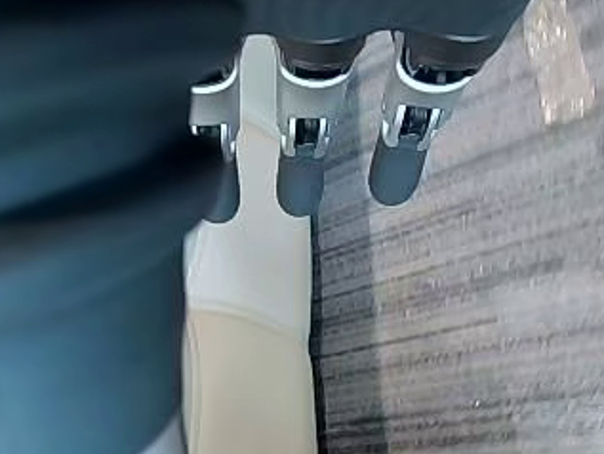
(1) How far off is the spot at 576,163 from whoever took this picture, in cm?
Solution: 50.2 centimetres
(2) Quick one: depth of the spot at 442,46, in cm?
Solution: 11.7 centimetres
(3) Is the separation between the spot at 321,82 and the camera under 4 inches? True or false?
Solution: false
